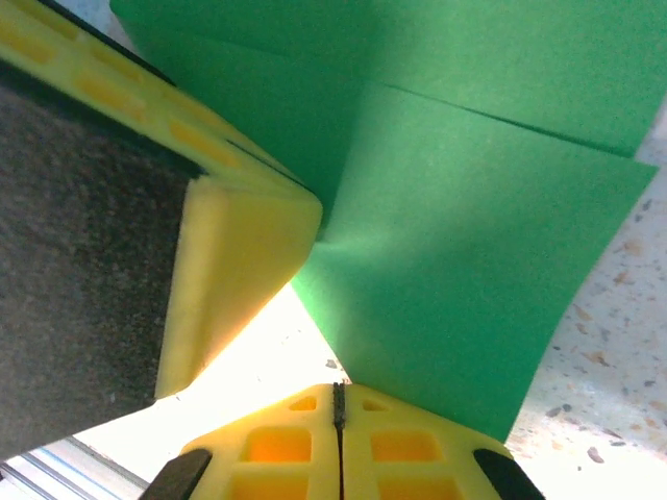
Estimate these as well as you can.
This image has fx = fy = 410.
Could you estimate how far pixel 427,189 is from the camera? 0.072 m
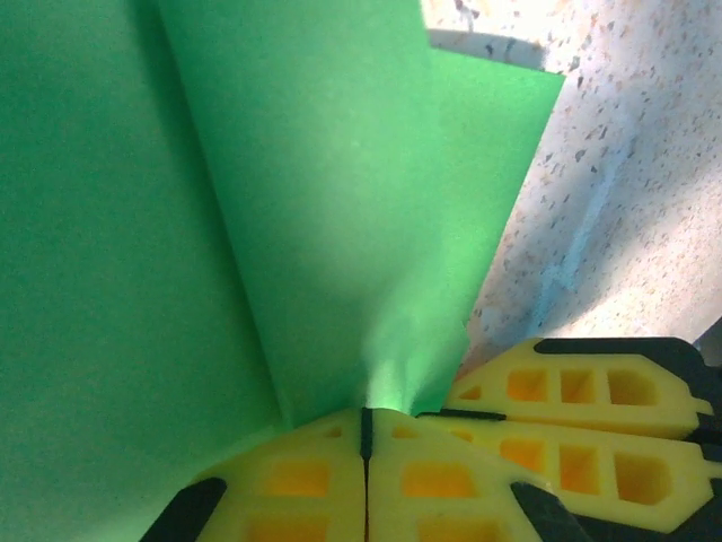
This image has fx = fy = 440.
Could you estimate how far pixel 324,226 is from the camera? 0.066 m
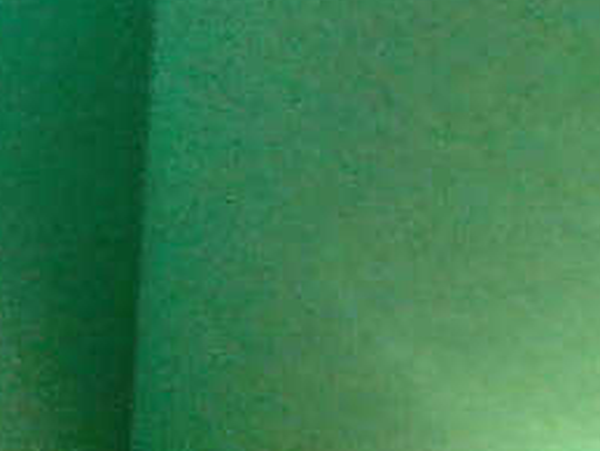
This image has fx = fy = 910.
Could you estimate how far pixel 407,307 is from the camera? 0.066 m
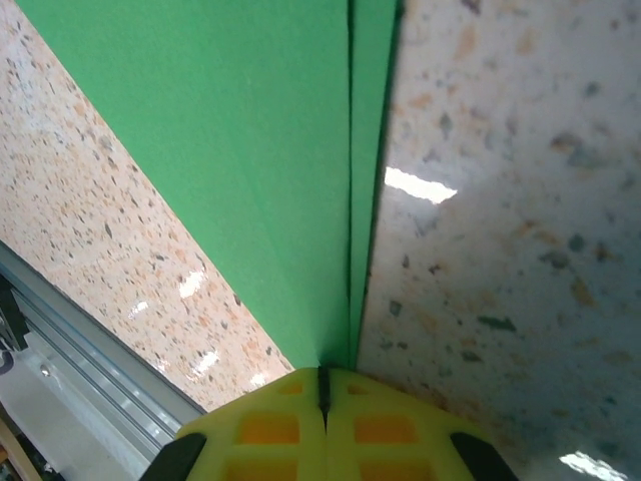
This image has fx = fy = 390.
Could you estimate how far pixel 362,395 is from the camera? 0.076 m
